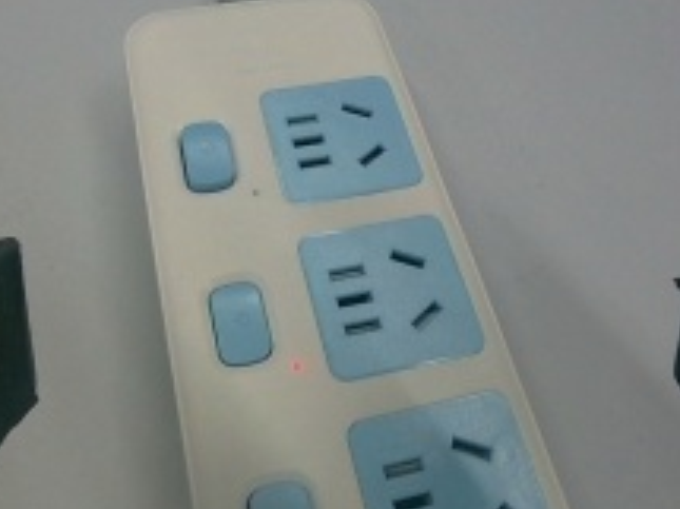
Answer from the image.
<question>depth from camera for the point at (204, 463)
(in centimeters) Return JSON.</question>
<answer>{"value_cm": 13.1}</answer>
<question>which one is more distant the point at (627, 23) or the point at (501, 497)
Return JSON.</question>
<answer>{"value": "point at (627, 23)"}</answer>
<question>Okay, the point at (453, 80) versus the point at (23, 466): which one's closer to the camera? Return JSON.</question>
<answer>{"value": "point at (23, 466)"}</answer>
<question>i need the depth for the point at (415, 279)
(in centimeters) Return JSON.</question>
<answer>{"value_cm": 15.2}</answer>
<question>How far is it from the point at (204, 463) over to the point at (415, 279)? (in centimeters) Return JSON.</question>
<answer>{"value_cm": 5.8}</answer>
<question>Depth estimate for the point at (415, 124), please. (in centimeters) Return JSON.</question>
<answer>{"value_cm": 17.0}</answer>
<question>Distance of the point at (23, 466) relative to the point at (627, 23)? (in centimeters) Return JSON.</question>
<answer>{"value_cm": 22.5}</answer>
